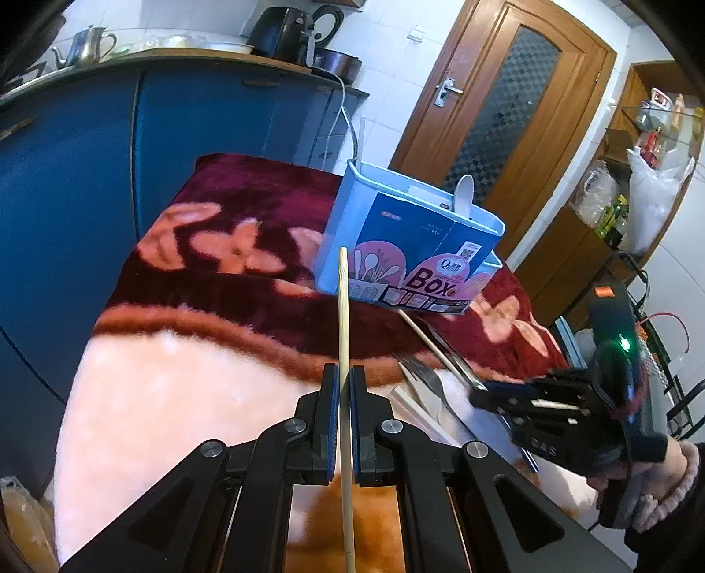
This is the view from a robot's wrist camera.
Prompt: Relative to the camera, is the spot at (333, 514) nearer than the spot at (482, 240)?
Response: Yes.

Prompt: Give an estimate of the distance between the spot at (173, 117) and the spot at (333, 514). A rough figure will do.
Response: Approximately 25 inches.

Prompt: What's the depth of the spot at (541, 270) in this frame? A rough figure will do.
Response: Estimated at 41 inches.

